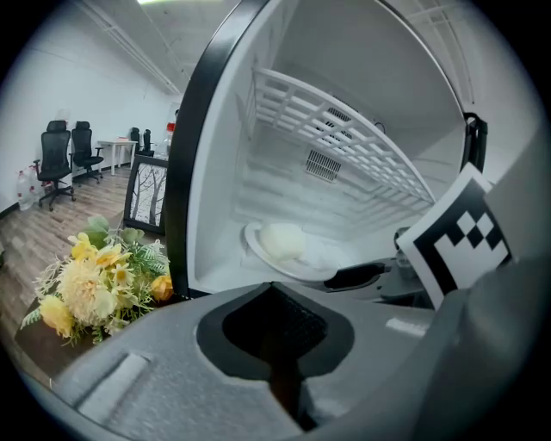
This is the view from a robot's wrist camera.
[request] Give me the range from the camera to the food seen at 282,242.
[reply] Maybe 7.4 inches.
[request] Give me the range from the camera to the surface at 261,201.
[reply] Maybe 12.1 inches.
[request] Give me the range from the camera to the plate seen at 258,255.
[reply] Maybe 7.1 inches.
[request] Give me the range from the camera to the surface at 179,151.
[reply] Maybe 2.7 inches.
[request] Give me the range from the camera to the surface at 293,263.
[reply] Maybe 7.4 inches.
